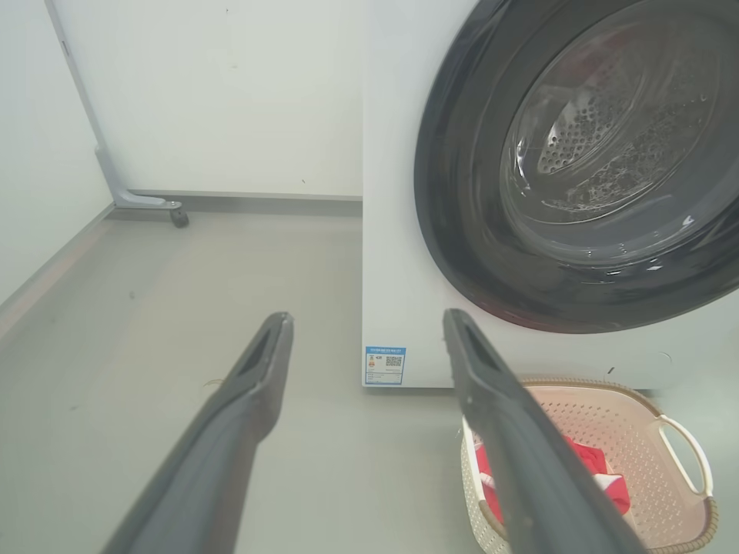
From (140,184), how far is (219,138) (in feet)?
1.124

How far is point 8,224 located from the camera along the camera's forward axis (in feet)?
2.801

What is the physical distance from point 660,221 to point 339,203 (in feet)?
2.962

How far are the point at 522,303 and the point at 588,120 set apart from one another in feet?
0.755

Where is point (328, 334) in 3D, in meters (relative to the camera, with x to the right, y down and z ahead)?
(-0.091, 0.132, 0.852)

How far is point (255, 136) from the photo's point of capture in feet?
3.601

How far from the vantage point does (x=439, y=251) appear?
0.460 metres

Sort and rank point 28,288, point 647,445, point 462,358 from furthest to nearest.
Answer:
point 28,288 → point 647,445 → point 462,358

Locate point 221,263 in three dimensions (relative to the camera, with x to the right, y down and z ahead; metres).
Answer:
(-0.412, -0.036, 1.064)

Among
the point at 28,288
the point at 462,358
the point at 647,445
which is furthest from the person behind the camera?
the point at 28,288

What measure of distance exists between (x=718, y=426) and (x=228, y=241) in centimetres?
125.5

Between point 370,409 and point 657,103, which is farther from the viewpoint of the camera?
point 370,409

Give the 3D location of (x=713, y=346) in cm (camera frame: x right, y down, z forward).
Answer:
(58.8, 11.8, 60.7)

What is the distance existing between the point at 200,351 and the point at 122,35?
809 millimetres

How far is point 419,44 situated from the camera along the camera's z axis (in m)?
0.349

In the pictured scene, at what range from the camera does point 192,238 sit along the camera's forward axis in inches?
45.91

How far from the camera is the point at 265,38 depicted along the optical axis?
0.926m

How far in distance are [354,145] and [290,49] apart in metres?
0.275

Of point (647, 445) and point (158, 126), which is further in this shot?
point (158, 126)

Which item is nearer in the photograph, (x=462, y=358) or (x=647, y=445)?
(x=462, y=358)

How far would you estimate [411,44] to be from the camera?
350 mm

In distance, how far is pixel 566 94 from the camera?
1.294 ft

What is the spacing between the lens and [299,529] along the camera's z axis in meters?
0.540
